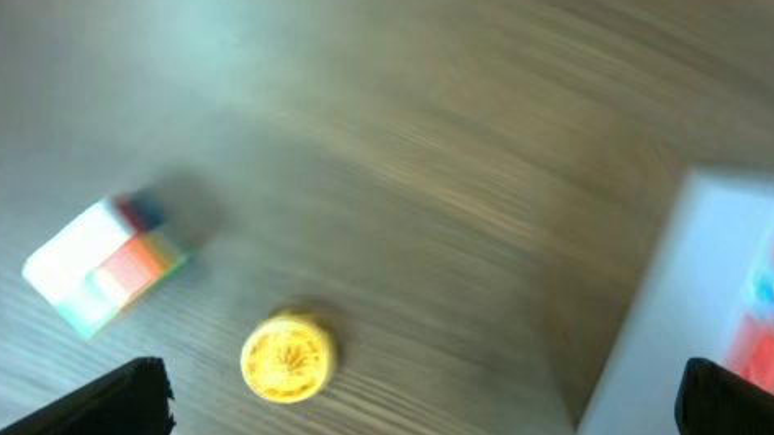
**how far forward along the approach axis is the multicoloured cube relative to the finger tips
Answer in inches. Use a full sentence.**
Depth-wise, along the approach, the multicoloured cube lies in front of the fingers by 6.3 in.

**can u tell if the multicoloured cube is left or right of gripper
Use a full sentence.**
In the photo, the multicoloured cube is found to the left of the gripper.

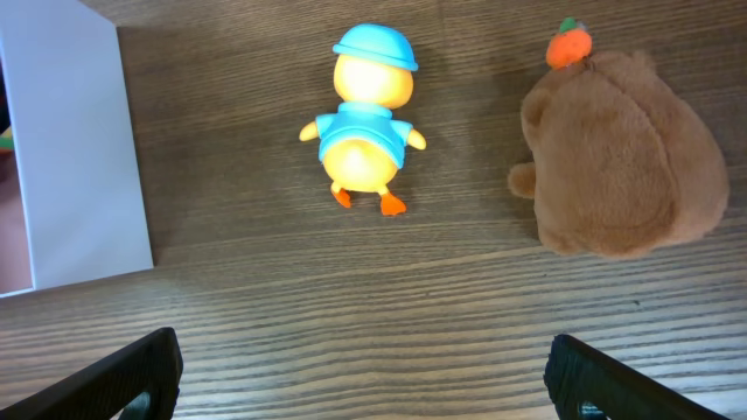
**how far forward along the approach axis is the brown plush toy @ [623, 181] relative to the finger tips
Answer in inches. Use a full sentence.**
Depth-wise, along the approach, the brown plush toy lies in front of the fingers by 3.6 in.

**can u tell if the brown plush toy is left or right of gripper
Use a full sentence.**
In the photo, the brown plush toy is found to the right of the gripper.

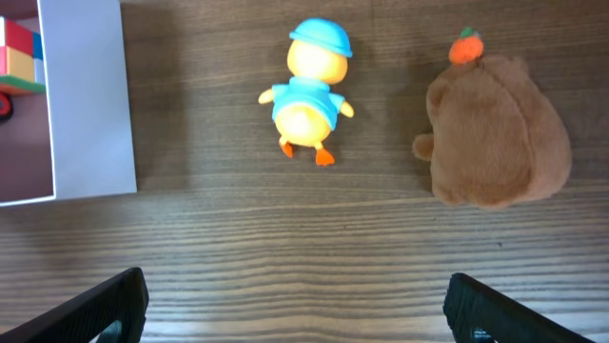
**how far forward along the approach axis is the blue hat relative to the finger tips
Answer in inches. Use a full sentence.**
Depth-wise, along the approach, the blue hat lies in front of the fingers by 7.6 in.

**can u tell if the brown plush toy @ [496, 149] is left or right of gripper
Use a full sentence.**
In the photo, the brown plush toy is found to the right of the gripper.

